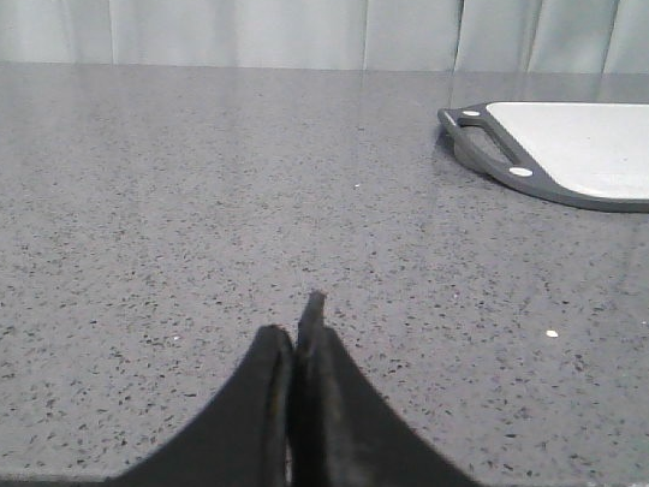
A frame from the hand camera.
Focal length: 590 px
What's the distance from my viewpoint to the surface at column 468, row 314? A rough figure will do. 27 cm.
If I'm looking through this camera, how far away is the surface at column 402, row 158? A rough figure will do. 45 cm.
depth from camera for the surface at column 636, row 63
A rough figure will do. 76 cm.
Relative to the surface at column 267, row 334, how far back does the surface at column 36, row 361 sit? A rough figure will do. 11 cm.
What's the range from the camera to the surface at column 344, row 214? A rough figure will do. 36 cm.
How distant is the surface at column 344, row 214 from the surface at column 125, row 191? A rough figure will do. 15 cm.
